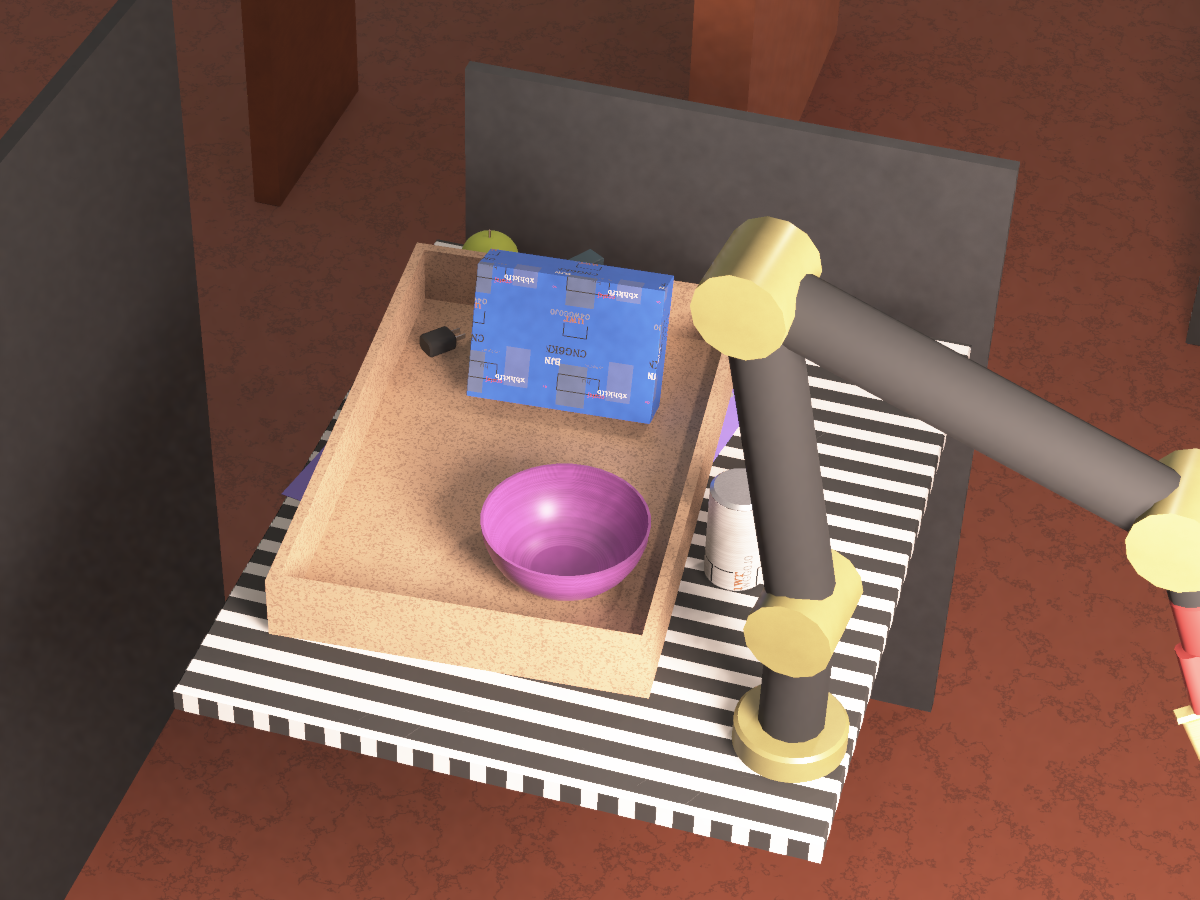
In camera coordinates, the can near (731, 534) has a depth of 2.71m.
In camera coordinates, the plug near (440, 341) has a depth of 3.04m.
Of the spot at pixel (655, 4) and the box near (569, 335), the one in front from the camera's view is the box near (569, 335).
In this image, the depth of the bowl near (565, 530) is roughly 2.81m.
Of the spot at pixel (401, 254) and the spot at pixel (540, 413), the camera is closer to the spot at pixel (540, 413).
